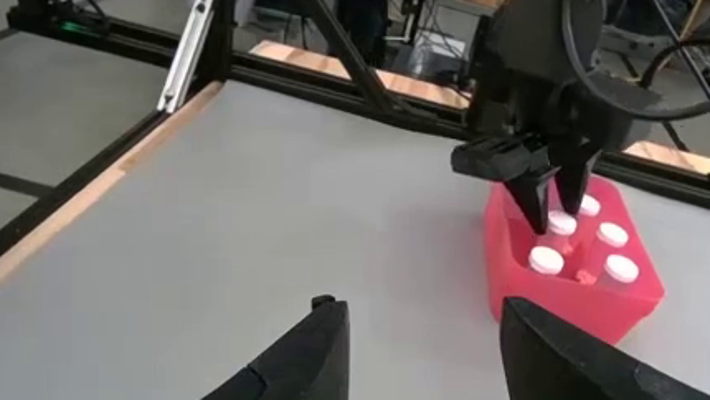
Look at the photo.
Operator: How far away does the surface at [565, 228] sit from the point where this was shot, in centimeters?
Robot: Depth: 45.8 centimeters.
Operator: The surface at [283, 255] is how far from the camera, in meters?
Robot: It's 0.461 meters away.
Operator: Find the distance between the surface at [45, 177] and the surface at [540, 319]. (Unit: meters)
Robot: Looks like 2.039 meters.
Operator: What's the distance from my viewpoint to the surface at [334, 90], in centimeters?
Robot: Somewhere near 74.2 centimeters.
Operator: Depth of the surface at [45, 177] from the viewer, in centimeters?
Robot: Maybe 184.2 centimeters.
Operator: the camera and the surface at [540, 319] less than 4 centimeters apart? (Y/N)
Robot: N
